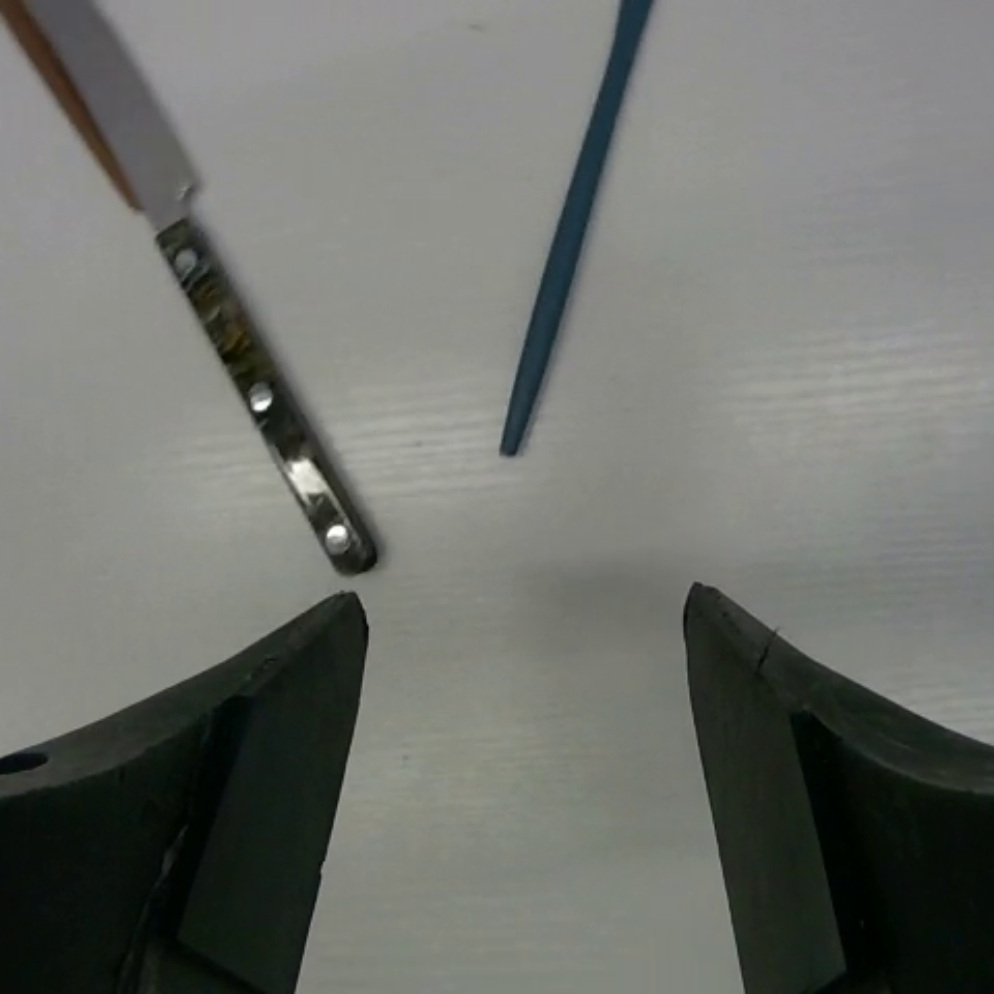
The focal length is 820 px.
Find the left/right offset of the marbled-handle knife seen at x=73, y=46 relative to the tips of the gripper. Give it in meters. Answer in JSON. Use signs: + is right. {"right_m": -0.137}
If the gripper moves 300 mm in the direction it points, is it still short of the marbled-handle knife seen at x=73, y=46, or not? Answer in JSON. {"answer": false}
